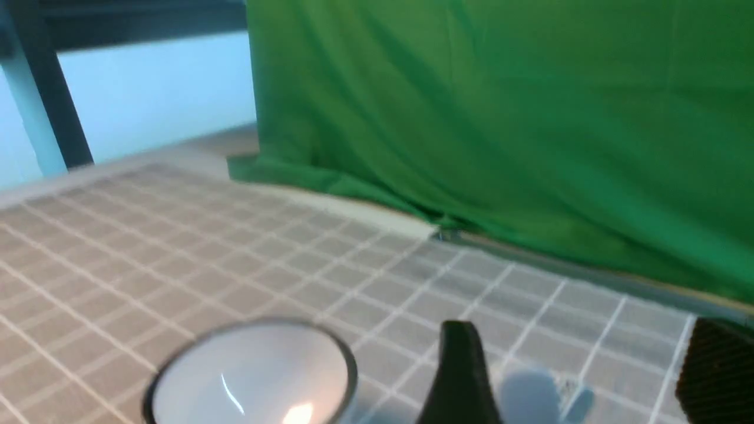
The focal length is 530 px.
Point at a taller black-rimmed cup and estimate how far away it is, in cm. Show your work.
Position in the image: (265, 373)
Edges: (159, 370), (356, 370)
Size in pixels = 356 − 159 = 197 px
True size ≈ 11.2 cm
Distance = focal length × true size / size in pixels = 530 × 11.2 / 197 = 30.1 cm
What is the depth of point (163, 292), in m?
0.478
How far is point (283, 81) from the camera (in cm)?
68.6
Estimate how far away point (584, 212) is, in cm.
48.8
